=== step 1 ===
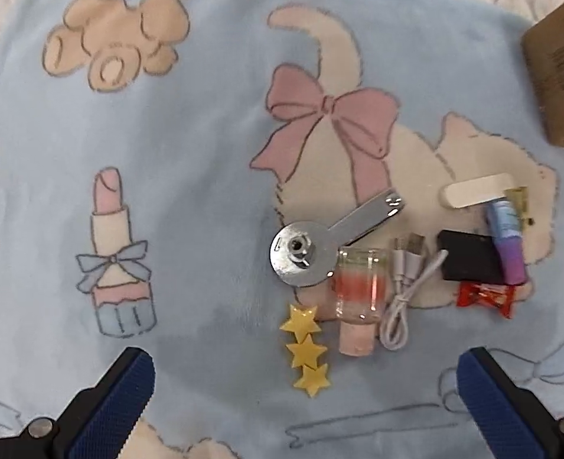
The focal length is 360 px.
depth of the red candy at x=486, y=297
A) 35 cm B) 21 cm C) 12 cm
B) 21 cm
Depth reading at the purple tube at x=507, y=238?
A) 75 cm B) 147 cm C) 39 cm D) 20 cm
D) 20 cm
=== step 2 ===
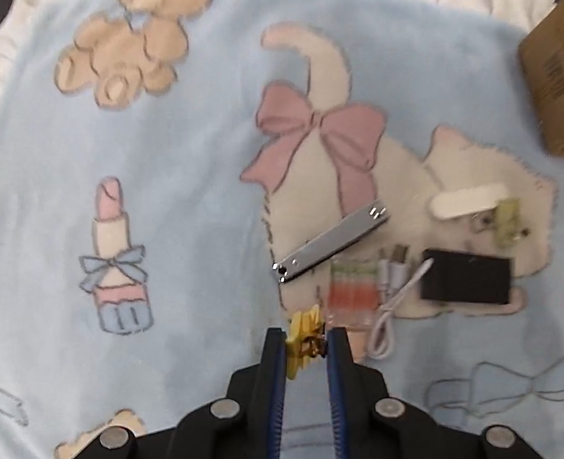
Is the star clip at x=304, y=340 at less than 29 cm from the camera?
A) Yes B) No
A) Yes
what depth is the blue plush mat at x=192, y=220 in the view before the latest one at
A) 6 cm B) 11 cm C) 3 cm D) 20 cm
D) 20 cm
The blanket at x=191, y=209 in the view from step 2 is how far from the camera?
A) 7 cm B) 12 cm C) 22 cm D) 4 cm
C) 22 cm
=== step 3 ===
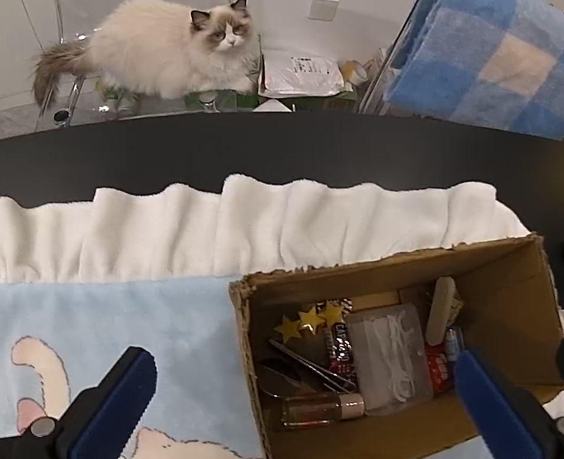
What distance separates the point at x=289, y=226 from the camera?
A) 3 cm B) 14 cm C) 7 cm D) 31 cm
D) 31 cm
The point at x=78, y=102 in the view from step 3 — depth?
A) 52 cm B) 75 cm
B) 75 cm
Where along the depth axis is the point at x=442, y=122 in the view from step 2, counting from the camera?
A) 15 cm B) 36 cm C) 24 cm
C) 24 cm
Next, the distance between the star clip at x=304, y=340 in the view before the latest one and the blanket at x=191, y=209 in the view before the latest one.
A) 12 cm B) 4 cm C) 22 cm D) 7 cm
A) 12 cm
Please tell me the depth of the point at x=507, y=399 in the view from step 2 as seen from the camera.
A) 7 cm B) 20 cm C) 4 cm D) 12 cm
B) 20 cm
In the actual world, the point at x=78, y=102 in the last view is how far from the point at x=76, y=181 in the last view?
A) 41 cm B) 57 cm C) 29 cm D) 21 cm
B) 57 cm
